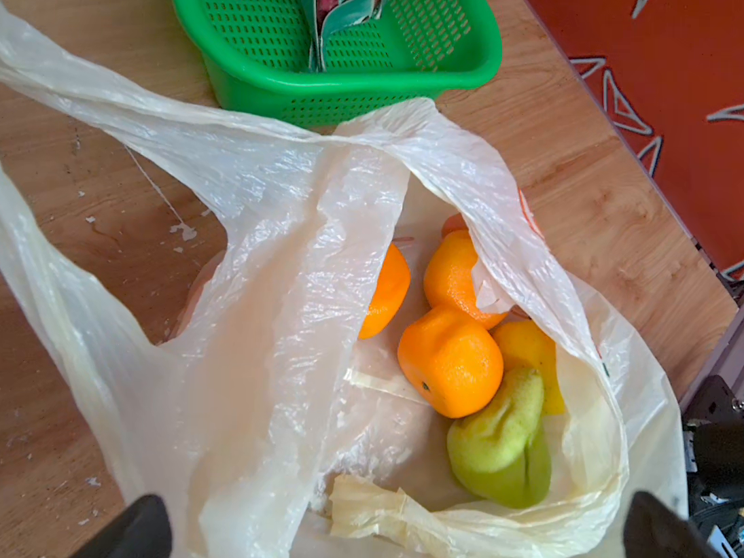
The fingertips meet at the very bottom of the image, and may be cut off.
Q1. Lateral offset direction of the plastic bag at (268, 323) relative to the TCP: left or right? Tell me briefly.
A1. Hmm, left.

Q2. By how much should the gripper move forward to bring its tips level with the plastic bag at (268, 323)? Tell me briefly.
A2. The plastic bag at (268, 323) is 10.4 cm ahead.

